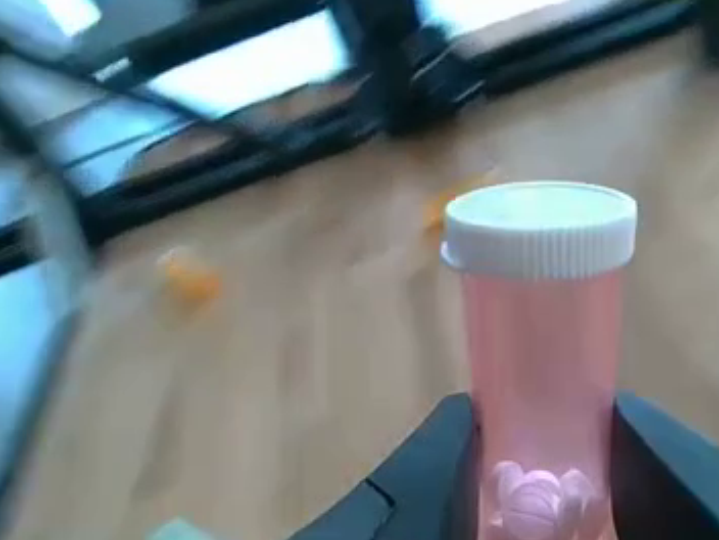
Operator: What's the depth of the point at (x=411, y=21) in this frame? In millimeters, please.
Robot: 645 mm
Operator: Depth reading at the point at (x=103, y=428)? In millimeters, please.
Robot: 550 mm
Operator: In this image, which is closer: the pink white-capped plastic medicine bottle at (x=536, y=379) or the point at (x=409, y=123)?
Robot: the pink white-capped plastic medicine bottle at (x=536, y=379)
Operator: Could you check if the point at (x=148, y=491) is closer to the camera than 200 mm?
Robot: no
Operator: Say which is nearer to the lens: the point at (x=476, y=289) or the point at (x=291, y=516).
Robot: the point at (x=476, y=289)
Operator: More than 100 mm between the camera and the point at (x=519, y=299)?
Robot: no
Operator: If I drew a straight line from the pink white-capped plastic medicine bottle at (x=536, y=379) to the point at (x=411, y=21), how long would it be? In millimeters, please.
Robot: 610 mm
Operator: In three-dimensional space, how far apart are the point at (x=148, y=491) and the point at (x=476, y=289)? In millimeters, please.
Robot: 448 mm
